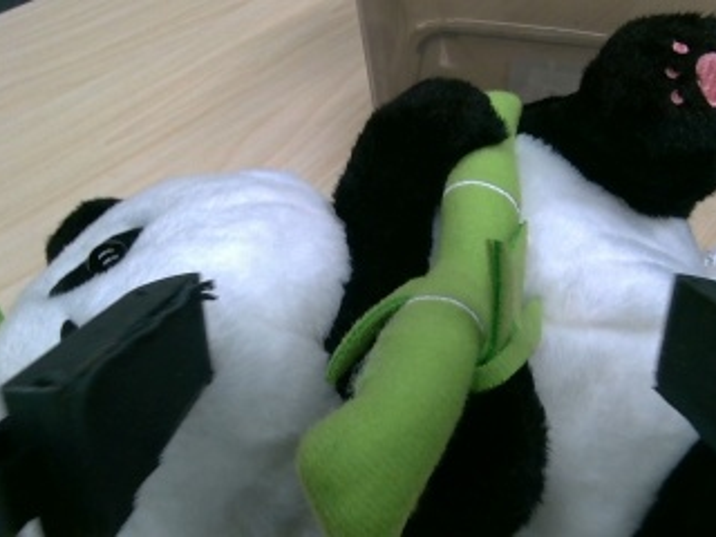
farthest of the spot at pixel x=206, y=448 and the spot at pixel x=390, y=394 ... The spot at pixel x=206, y=448
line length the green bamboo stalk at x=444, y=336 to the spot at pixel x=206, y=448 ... 5.3 cm
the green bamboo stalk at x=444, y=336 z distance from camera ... 8.1 cm
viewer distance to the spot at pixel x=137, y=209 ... 14.0 cm
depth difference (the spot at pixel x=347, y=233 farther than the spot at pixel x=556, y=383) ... 3.1 cm
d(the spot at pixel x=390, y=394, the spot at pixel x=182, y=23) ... 36.2 cm
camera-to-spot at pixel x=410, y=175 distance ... 12.6 cm
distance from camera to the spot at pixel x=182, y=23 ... 35.1 cm
